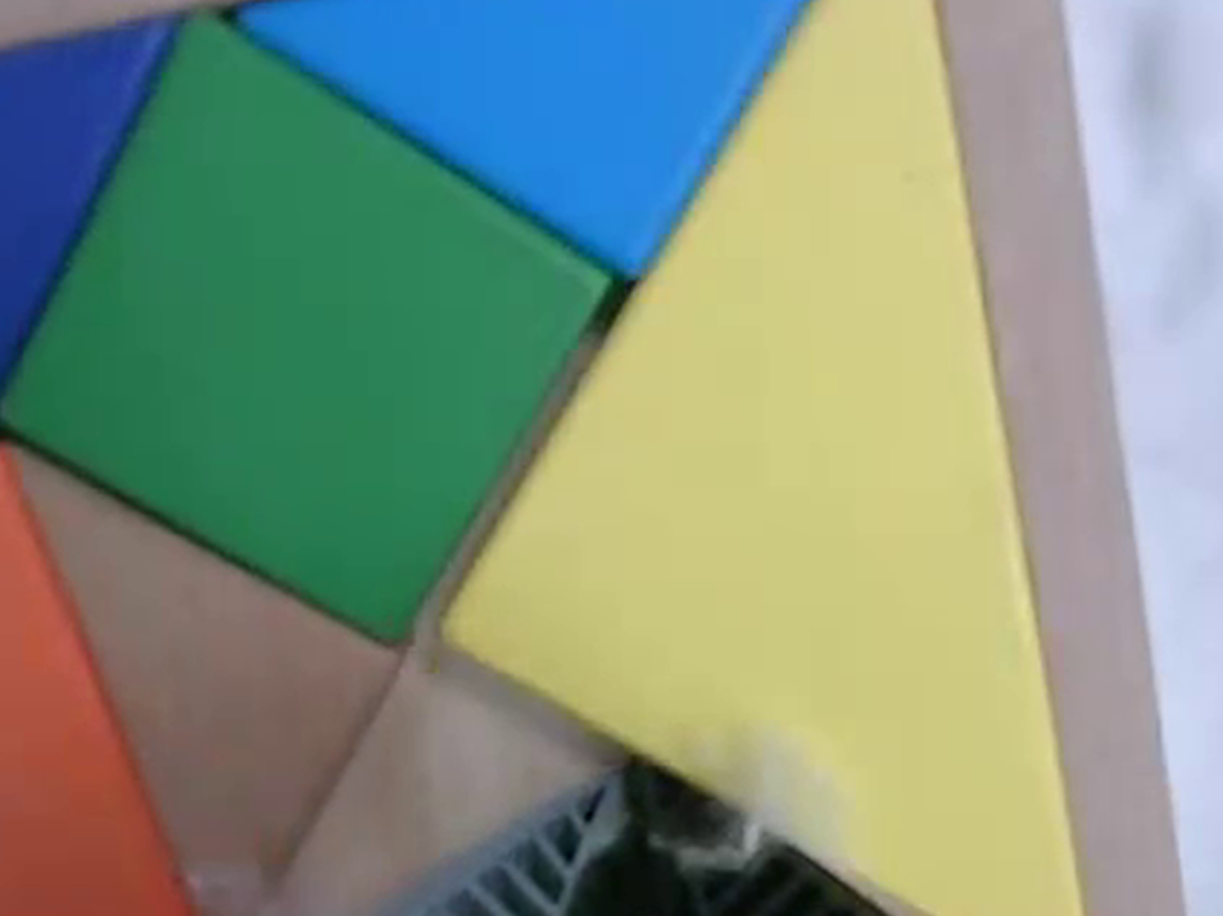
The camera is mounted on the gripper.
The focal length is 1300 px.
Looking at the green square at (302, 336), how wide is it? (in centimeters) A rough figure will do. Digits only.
4
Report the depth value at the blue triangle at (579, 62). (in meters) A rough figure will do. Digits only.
0.10
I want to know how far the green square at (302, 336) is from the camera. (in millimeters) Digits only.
101
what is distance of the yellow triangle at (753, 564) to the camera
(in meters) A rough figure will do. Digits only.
0.11
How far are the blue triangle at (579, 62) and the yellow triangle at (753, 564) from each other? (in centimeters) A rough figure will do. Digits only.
4
